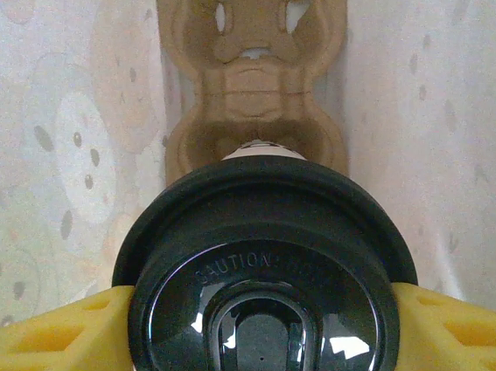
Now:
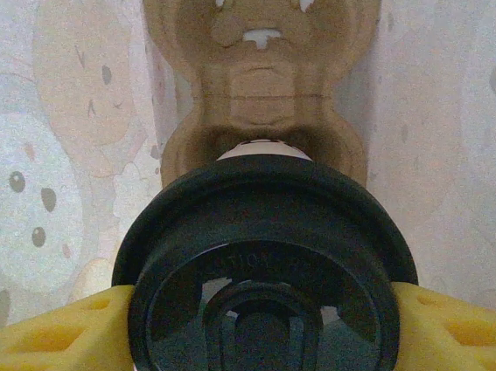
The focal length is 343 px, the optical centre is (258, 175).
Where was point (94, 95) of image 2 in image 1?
[124, 88]
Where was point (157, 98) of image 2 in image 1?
[168, 98]
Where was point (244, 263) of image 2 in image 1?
moved
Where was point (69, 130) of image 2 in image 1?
[109, 111]
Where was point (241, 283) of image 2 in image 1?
moved
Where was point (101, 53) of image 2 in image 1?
[129, 58]
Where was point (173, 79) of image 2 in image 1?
[180, 84]
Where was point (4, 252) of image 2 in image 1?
[70, 188]
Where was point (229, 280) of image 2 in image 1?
moved
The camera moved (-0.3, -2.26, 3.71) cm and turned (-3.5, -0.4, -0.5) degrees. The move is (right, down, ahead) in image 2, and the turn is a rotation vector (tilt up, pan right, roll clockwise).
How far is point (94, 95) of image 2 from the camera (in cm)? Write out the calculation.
Same point in image 1: (124, 88)
Lens distortion: small
Corrected for the turn = (124, 88) rotated by (3.5, 0.4, 0.5) degrees = (125, 64)
Disparity in x = 125 - 94 = 31 px
Pixels from centre = 125 - 258 = -133 px
Depth = (focal length × move right - pixels from centre × move ahead) / disparity = (343 × (-0.3) - (-133) × 3.71) / 31 = (-102.9 - (-493.43)) / 31 = 390.53 / 31 = 12.6 cm
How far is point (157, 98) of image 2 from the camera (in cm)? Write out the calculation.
Same point in image 1: (168, 98)
Lens distortion: small
Corrected for the turn = (168, 98) rotated by (3.5, 0.4, 0.5) degrees = (170, 75)
Disparity in y = 75 - 98 = -23 px
Pixels from centre = 75 - 175 = -100 px
Depth = (focal length × move down - pixels from centre × move ahead) / disparity = (343 × (-2.26) - (-100) × 3.71) / (-23) = (-775.18 - (-371)) / (-23) = -404.18 / (-23) = 17.6 cm
